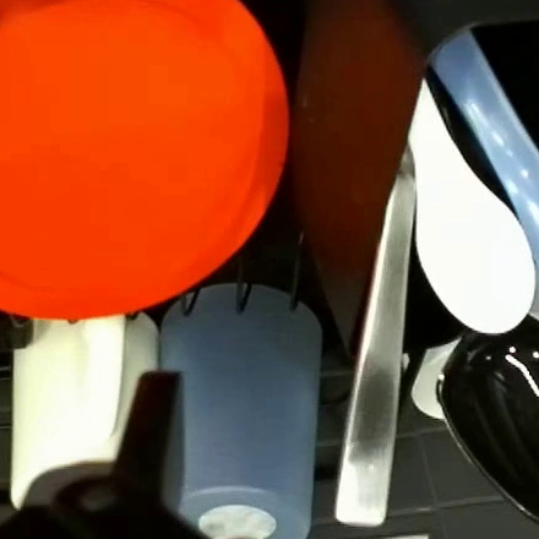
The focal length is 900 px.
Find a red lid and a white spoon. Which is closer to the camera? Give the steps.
Red lid: pixel (99, 112), depth ≈ 34.0 cm
White spoon: pixel (475, 256), depth ≈ 28.4 cm
Depths: 28.4 < 34.0
Closer to the camera: white spoon
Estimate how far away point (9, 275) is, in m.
0.363
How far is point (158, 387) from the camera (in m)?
0.145
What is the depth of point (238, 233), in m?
0.384
